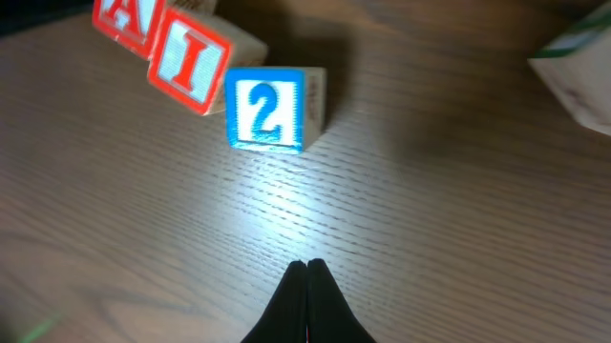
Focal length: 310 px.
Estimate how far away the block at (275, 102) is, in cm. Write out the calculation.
Physical size ≈ 2.9 cm
Endpoints: (275, 68), (275, 151)
Size in the image = 151 - 68 = 83 px
Depth = focal length × physical size / size in the image = 310 × 2.9 / 83 = 10.8 cm
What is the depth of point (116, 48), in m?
0.155
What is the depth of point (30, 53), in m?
0.175
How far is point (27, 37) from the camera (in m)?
0.172
